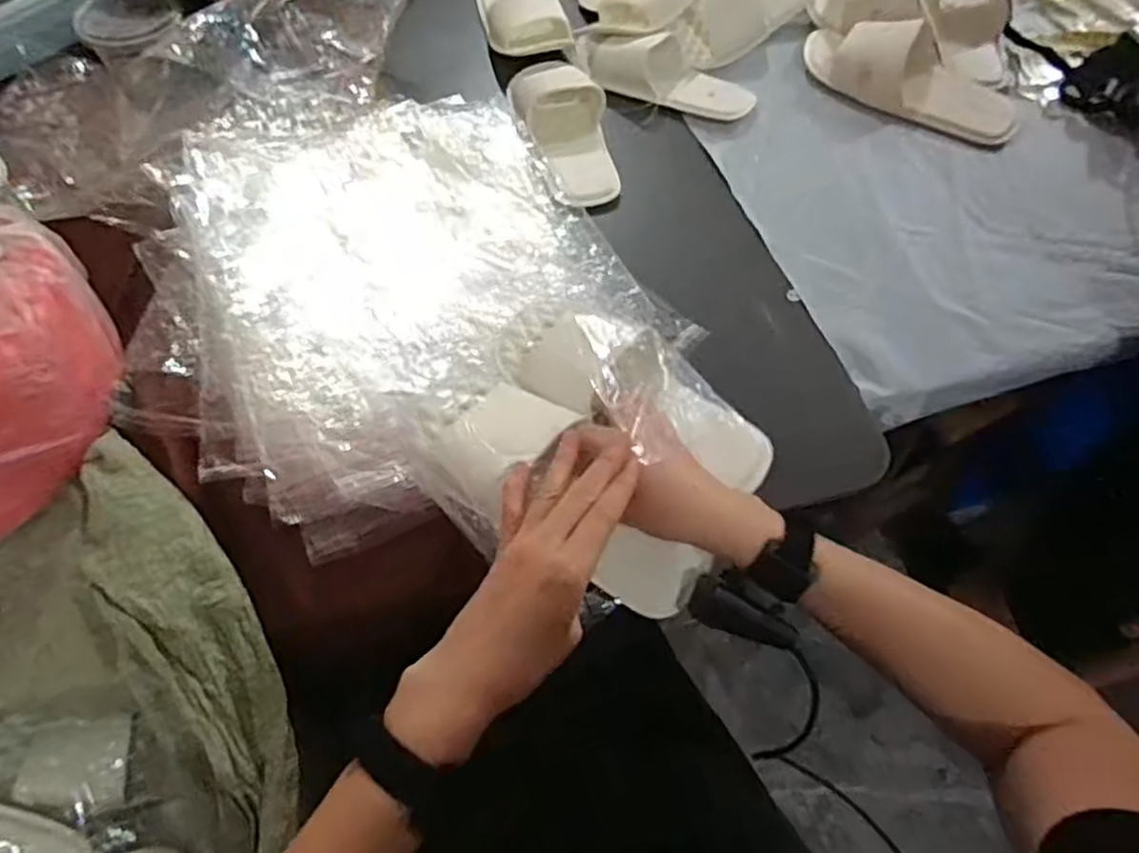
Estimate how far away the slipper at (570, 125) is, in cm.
85.0
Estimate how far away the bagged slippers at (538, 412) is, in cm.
52.1
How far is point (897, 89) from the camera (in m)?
0.850
